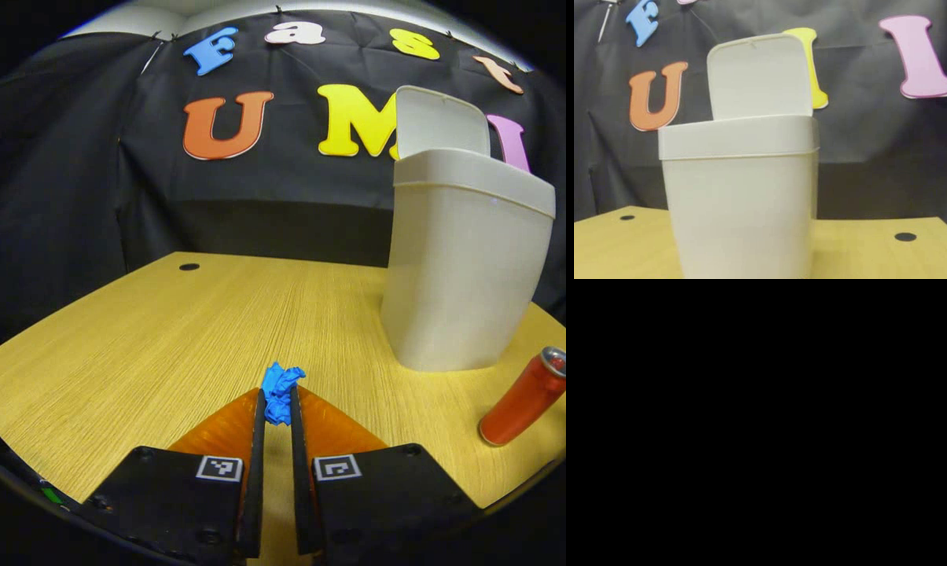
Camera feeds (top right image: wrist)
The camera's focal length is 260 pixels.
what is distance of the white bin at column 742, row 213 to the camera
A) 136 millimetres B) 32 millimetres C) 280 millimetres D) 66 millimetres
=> C
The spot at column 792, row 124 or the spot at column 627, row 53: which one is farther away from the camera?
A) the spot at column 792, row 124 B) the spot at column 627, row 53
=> B
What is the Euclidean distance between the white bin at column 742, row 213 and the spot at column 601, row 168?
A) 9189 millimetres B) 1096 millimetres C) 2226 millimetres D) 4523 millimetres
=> B
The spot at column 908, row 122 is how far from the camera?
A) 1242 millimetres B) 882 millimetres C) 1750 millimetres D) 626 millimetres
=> D
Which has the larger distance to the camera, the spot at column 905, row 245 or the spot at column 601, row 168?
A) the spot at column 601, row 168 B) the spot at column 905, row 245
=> A
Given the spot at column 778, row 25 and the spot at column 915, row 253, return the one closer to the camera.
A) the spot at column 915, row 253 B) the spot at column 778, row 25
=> A
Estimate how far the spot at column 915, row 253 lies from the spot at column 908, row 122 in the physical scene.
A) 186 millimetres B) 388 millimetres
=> B
